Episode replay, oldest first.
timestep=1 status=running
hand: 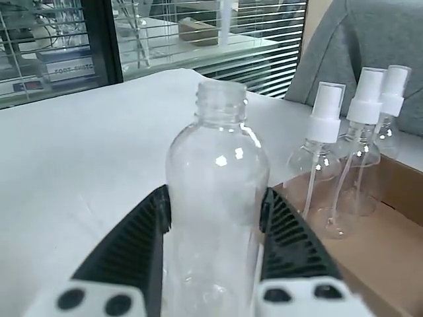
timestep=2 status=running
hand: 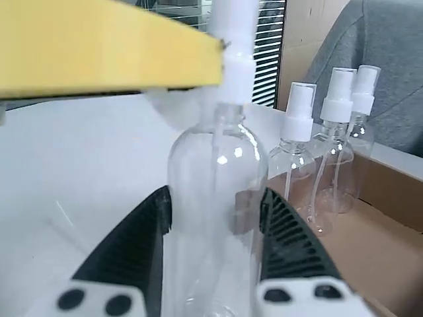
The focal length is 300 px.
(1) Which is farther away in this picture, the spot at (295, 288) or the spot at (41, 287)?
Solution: spot at (41, 287)
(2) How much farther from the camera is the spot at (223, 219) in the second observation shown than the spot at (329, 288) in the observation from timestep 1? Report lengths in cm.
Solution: 4.8
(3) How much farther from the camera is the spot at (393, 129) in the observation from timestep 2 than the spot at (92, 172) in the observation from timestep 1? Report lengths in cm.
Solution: 7.2
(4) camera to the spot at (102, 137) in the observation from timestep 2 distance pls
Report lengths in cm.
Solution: 47.7
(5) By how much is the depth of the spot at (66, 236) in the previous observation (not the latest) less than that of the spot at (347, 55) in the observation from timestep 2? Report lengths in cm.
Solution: 17.7
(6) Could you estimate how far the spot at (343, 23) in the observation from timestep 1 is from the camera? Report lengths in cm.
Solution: 45.5
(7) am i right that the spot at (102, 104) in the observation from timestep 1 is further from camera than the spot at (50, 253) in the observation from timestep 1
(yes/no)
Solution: yes
